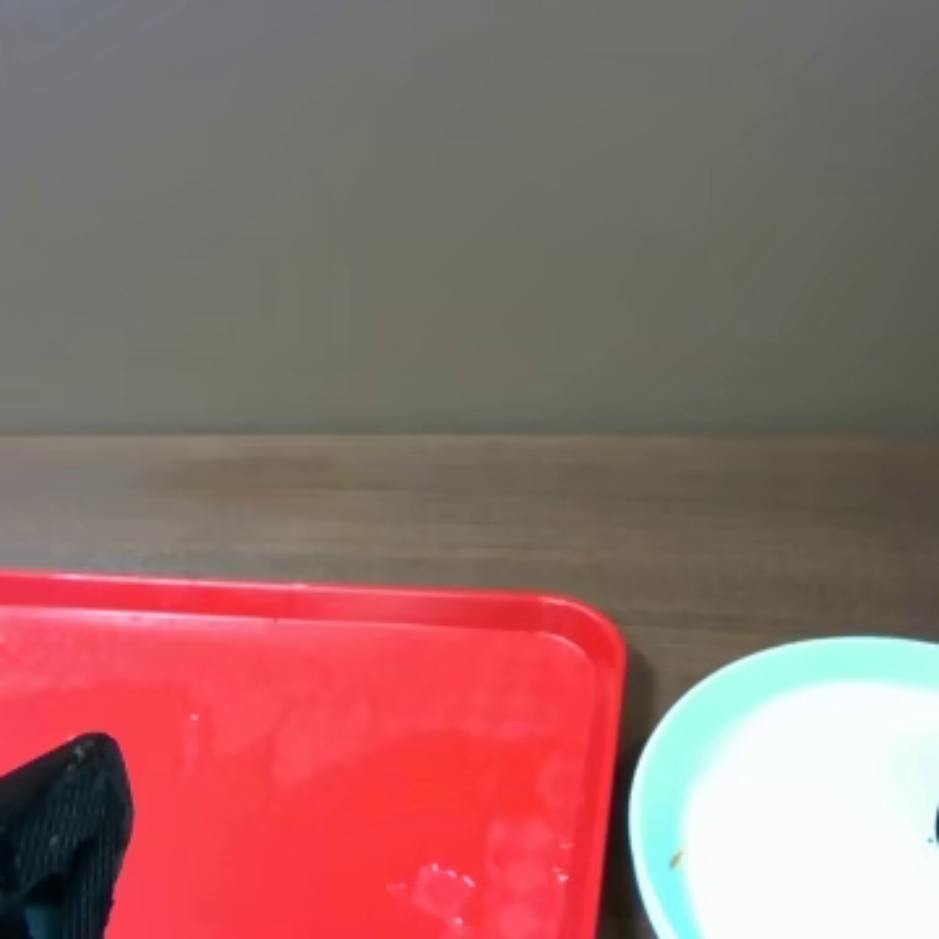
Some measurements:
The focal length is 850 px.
The red tray at column 366, row 731 lies roughly 28.4 cm from the fingertips.
